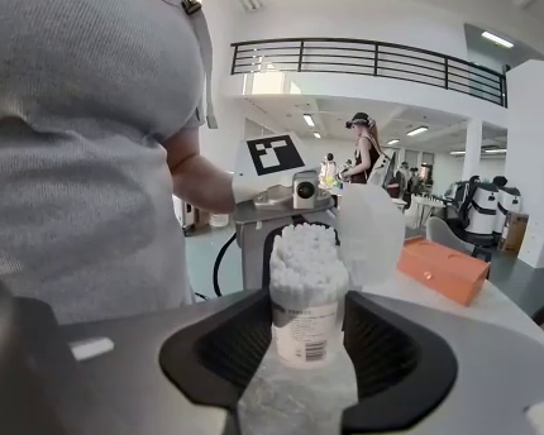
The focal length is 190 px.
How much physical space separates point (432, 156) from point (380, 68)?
483.4 centimetres

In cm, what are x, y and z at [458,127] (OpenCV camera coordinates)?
(434.4, -209.8, 285.9)

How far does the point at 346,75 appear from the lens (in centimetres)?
280.0

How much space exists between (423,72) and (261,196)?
4.533 meters

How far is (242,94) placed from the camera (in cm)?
351.3

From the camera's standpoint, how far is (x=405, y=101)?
101.56 inches

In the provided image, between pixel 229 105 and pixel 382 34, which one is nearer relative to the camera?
pixel 382 34

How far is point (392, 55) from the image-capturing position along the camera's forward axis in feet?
7.994

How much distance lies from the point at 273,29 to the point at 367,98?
8.534ft

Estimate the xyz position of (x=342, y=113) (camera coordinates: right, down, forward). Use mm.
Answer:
(1734, -2687, 4215)

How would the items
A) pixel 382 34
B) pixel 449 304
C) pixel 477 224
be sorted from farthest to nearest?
pixel 382 34, pixel 477 224, pixel 449 304

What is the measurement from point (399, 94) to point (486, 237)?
300.2cm

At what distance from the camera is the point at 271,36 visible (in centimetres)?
308.8

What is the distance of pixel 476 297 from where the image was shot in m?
0.305

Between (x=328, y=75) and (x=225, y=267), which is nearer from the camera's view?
(x=225, y=267)

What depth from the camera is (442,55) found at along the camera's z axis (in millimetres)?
2019

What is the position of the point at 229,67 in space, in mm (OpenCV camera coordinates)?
(-1089, -3288, 3566)

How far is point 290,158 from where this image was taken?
0.185 meters

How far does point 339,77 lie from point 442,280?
3828mm

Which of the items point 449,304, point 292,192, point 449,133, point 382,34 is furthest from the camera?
point 449,133

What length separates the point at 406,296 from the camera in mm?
375

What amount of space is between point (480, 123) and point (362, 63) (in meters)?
2.716
